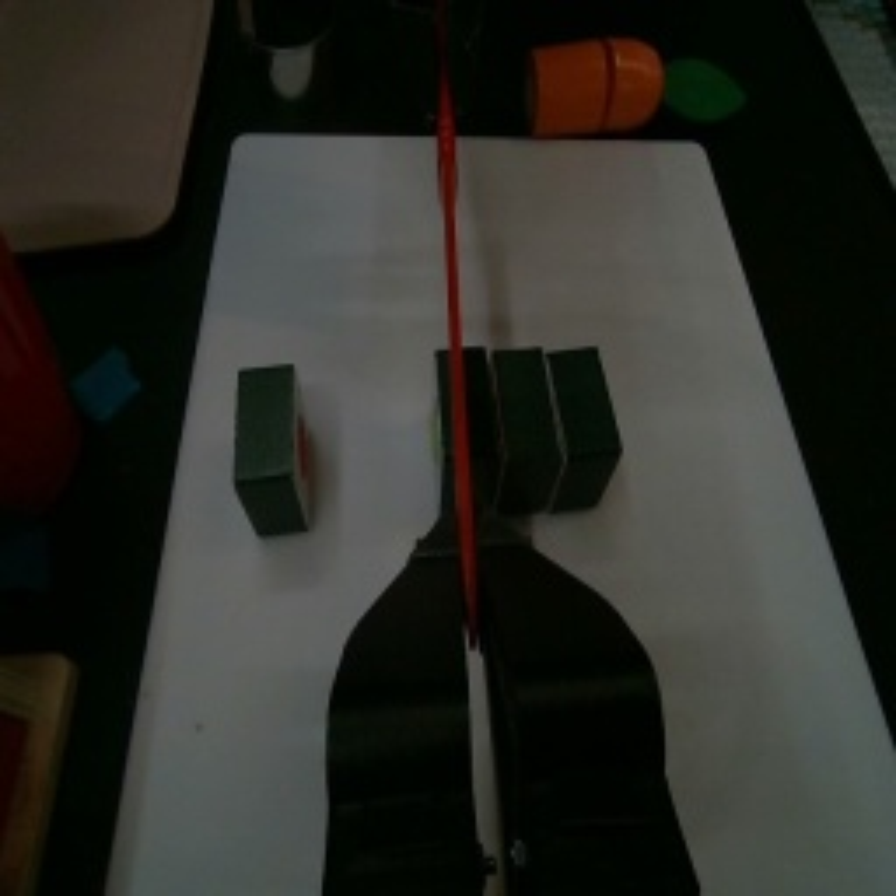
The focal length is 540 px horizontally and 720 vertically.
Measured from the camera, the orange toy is 29.6 centimeters away.
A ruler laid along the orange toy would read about 7.8 centimeters.
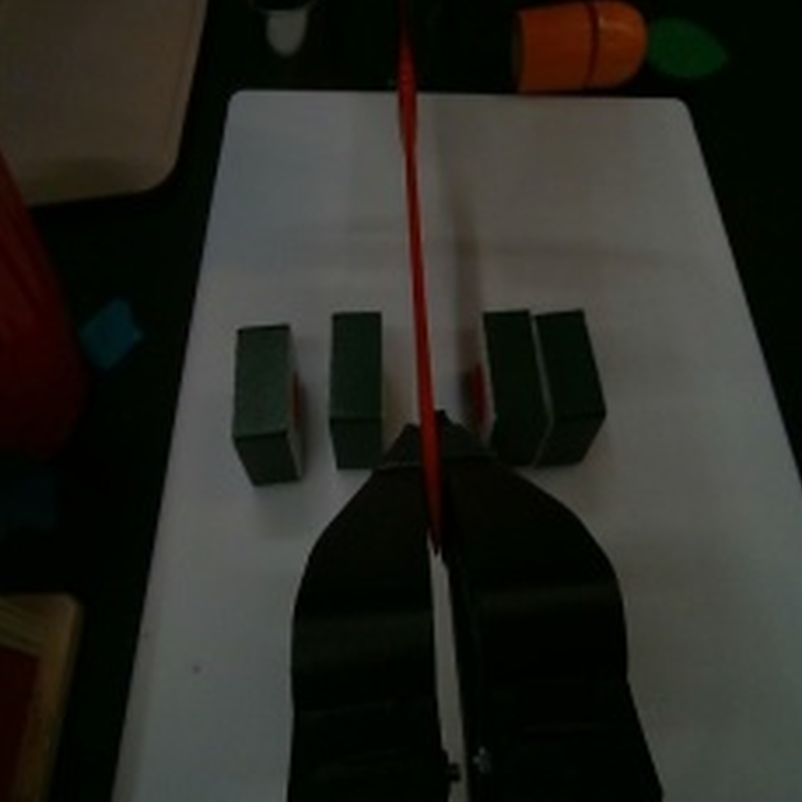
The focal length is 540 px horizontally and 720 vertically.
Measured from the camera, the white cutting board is 28.0 centimeters away.
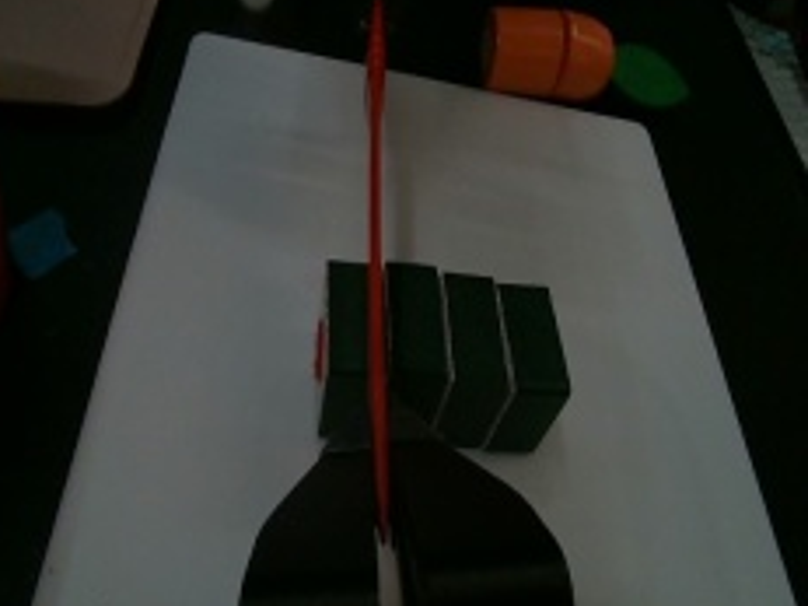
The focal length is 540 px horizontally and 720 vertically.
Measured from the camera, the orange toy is 31.0 centimeters away.
